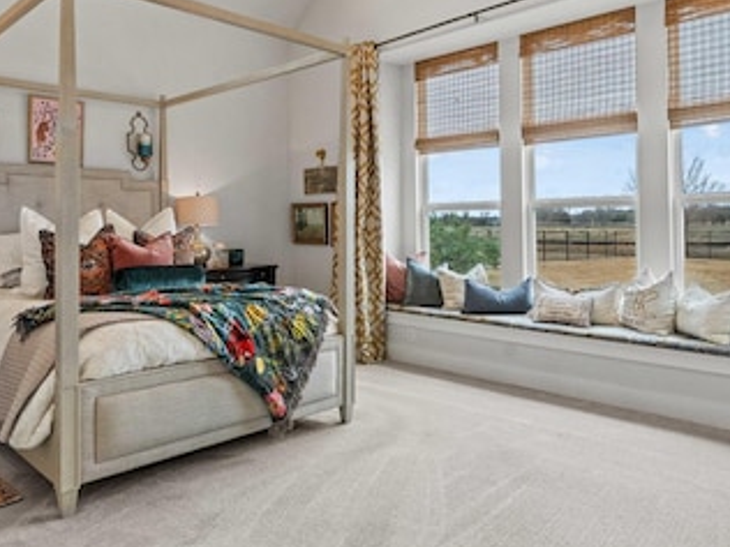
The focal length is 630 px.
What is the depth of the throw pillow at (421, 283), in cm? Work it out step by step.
Edges: (413, 259), (413, 306)
Actual span ≈ 38.1 cm
Span in the image = 306 − 259 = 47 px
Distance = focal length × actual span ÷ span in the image = 630 × 38.1 ÷ 47 = 510.7 cm
